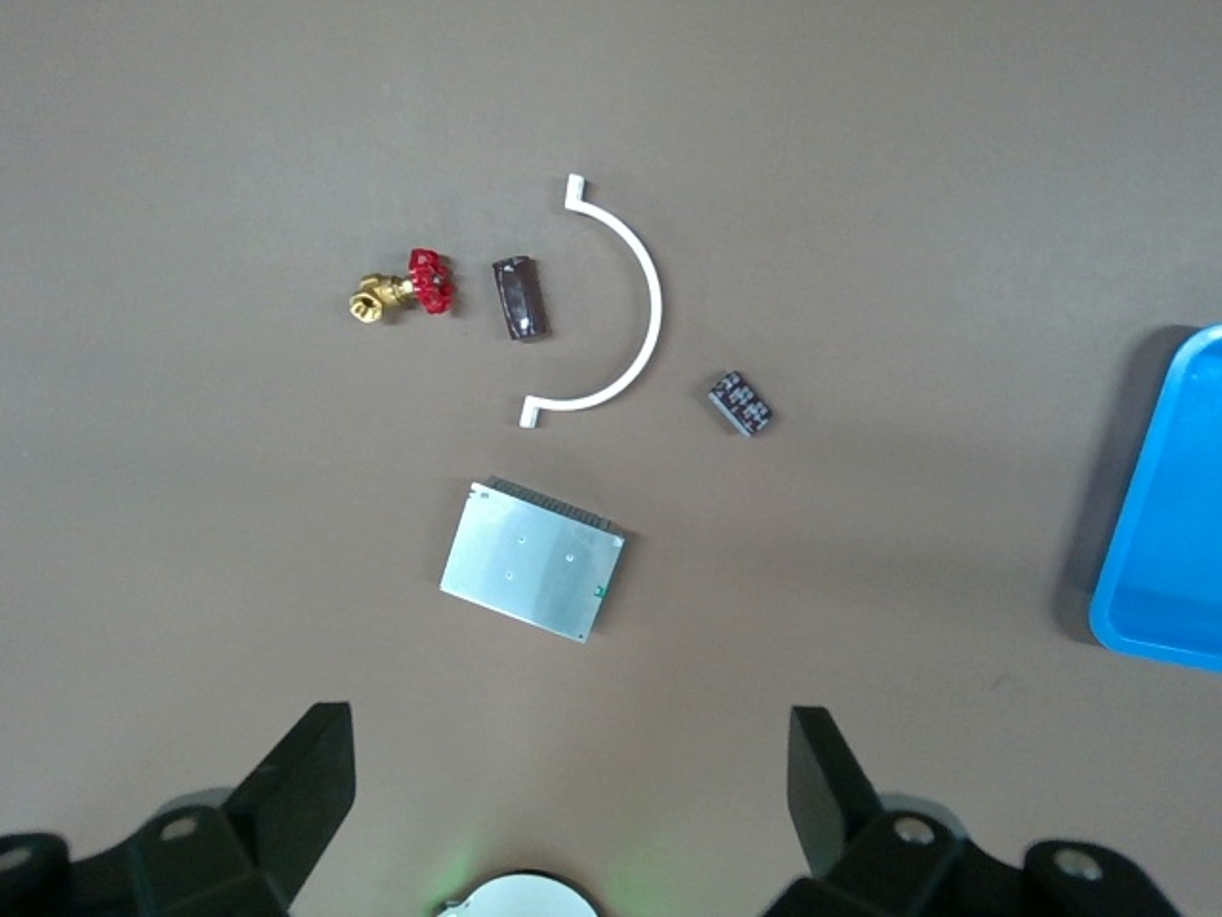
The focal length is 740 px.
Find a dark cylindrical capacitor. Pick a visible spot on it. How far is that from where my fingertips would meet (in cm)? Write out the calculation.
Where the fingertips would meet: at (570, 746), depth ≈ 16.4 cm
Dark cylindrical capacitor: at (516, 272), depth ≈ 57.5 cm
Ahead = object depth − fingertip depth = 57.5 − 16.4 = 41.1 cm
Right of the fingertips ≈ -6.8 cm
Down from the fingertips ≈ -21.3 cm
Total distance = √(ahead² + right² + down²) = √(41.1² + (-6.8)² + (-21.3)²) = 46.8 cm
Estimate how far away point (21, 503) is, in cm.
67.4
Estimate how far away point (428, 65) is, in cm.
57.1
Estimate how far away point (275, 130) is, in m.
0.59
